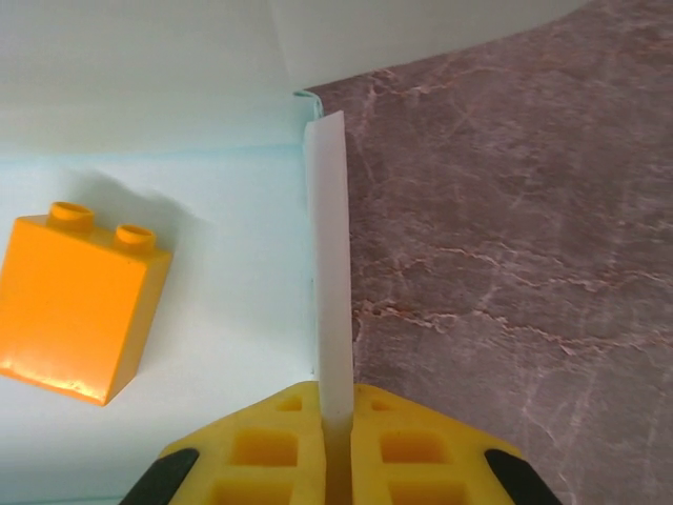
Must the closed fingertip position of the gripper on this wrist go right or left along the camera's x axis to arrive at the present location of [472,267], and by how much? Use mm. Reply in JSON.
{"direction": "right", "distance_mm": 37}

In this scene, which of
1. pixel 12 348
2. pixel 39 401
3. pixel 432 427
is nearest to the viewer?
pixel 432 427

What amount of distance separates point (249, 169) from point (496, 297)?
77 mm

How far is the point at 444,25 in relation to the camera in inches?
4.18

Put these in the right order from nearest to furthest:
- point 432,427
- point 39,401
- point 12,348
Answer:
point 432,427
point 12,348
point 39,401

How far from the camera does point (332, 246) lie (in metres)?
0.08

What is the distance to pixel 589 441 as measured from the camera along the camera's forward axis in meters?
0.12

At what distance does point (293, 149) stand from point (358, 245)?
1.21 inches

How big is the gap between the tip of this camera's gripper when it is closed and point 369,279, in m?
0.04

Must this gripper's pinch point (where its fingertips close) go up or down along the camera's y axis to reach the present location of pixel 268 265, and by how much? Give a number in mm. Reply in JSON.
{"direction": "up", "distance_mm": 31}

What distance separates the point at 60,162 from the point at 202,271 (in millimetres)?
46

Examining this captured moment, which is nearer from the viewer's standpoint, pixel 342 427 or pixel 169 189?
pixel 342 427

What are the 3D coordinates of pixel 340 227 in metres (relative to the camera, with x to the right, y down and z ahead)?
(0.000, -0.004, 0.080)

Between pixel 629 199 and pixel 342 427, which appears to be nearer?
pixel 342 427

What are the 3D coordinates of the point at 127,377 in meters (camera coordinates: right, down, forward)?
(-0.057, 0.034, 0.109)

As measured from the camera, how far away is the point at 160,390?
0.12 m

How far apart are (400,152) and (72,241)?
8.2cm

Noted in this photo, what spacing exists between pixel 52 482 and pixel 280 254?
0.319 ft

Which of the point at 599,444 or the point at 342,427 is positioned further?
the point at 599,444

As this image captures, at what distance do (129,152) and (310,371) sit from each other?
77mm

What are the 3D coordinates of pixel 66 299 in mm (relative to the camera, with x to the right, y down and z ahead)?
(-63, 12, 94)

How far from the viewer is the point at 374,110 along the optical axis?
0.11 m

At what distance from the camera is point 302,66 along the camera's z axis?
111 millimetres

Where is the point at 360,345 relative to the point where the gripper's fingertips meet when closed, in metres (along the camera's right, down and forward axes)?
(0.005, -0.008, 0.024)

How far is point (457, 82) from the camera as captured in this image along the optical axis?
107 mm

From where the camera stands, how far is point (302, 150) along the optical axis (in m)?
0.11

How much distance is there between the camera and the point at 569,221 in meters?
0.11
